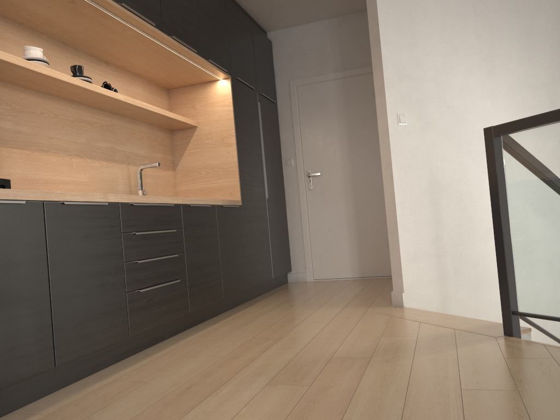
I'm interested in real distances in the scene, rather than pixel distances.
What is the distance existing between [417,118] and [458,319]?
141 cm

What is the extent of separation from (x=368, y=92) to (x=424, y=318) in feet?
9.01

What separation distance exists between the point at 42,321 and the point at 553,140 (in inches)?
88.7

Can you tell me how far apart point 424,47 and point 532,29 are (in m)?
1.24

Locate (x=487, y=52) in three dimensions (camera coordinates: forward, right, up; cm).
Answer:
(375, 161, 122)

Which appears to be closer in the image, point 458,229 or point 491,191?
point 491,191

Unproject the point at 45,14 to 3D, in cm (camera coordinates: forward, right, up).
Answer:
(265, -128, 107)

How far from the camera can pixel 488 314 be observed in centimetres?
357

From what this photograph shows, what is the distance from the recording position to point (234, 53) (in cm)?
417

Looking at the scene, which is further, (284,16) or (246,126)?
(284,16)

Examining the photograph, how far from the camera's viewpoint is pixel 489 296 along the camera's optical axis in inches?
141

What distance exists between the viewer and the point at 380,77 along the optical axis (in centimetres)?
331

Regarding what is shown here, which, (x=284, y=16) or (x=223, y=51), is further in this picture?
(x=284, y=16)

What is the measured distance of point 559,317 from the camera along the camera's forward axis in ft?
6.87

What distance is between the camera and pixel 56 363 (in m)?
2.01

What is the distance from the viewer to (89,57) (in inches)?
129

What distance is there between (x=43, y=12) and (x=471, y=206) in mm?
3037

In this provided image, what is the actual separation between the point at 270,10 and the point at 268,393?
3906mm

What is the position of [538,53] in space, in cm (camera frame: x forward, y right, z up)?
(402, 214, 130)

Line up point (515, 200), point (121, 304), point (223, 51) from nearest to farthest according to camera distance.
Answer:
point (515, 200) < point (121, 304) < point (223, 51)

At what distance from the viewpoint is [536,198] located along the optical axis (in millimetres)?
2153

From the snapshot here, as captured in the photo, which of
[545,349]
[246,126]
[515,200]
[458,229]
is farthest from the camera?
[246,126]

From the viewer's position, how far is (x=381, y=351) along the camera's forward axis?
2225mm
